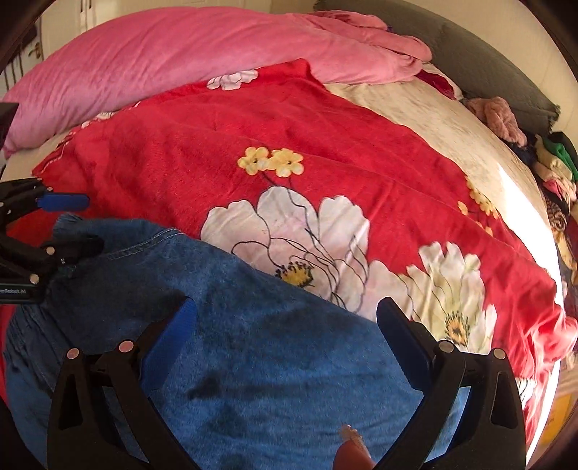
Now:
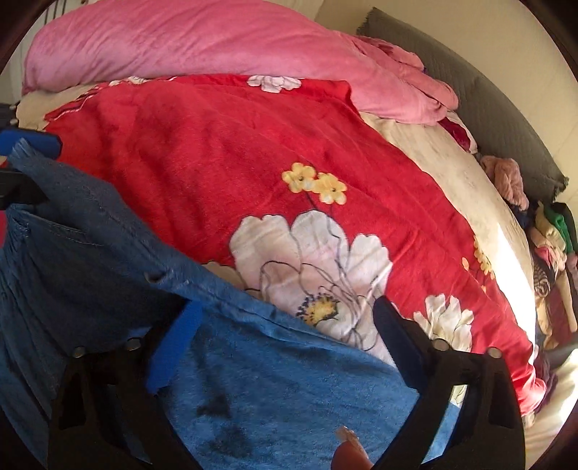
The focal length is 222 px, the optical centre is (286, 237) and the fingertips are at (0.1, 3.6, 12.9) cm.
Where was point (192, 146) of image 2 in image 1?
[157, 160]
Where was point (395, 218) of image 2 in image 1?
[363, 174]
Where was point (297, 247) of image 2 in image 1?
[265, 225]
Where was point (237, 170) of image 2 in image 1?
[199, 170]
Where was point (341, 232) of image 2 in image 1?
[305, 201]
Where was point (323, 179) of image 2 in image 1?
[277, 155]
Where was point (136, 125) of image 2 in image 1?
[110, 156]
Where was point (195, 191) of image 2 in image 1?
[166, 198]
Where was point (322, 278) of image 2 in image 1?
[293, 248]
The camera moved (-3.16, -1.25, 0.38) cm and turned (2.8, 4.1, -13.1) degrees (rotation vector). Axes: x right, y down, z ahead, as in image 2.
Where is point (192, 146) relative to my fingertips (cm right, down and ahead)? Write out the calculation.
Same point in image 1: (157, 160)
Lens distortion: too large to triangulate
Depth: about 15.1 cm
Right of the camera: about -7.4 cm
Down from the camera: about -7.1 cm
Offset = (right, down, depth) - fingertips = (-7.4, -7.1, 15.1) - (0.1, 3.6, 12.9) = (-7.5, -10.7, 2.2) cm
Between the fingers? no
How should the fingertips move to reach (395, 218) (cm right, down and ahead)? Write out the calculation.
Same point in image 1: (363, 174)
Lens distortion: too large to triangulate
Depth: about 17.3 cm
Right of the camera: about 9.2 cm
Down from the camera: about -1.6 cm
Offset = (right, down, depth) - fingertips = (9.2, -1.6, 17.3) - (0.1, 3.6, 12.9) = (9.1, -5.2, 4.4) cm
Between the fingers? no
